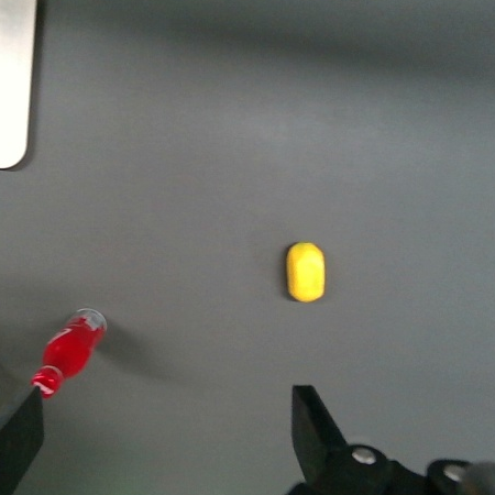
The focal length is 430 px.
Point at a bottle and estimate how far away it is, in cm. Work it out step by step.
Position in the image: (69, 349)
Endpoints: (52, 339), (83, 365)
Size in pixels = sqrt((83 - 52)^2 + (365 - 339)^2) = 40 px
Physical size: about 4.8 cm
Distance = focal length * physical size / size in pixels = 430 * 4.8 / 40 = 51.6 cm
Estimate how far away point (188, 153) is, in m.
0.57
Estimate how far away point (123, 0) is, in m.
0.54
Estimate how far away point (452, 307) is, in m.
0.61
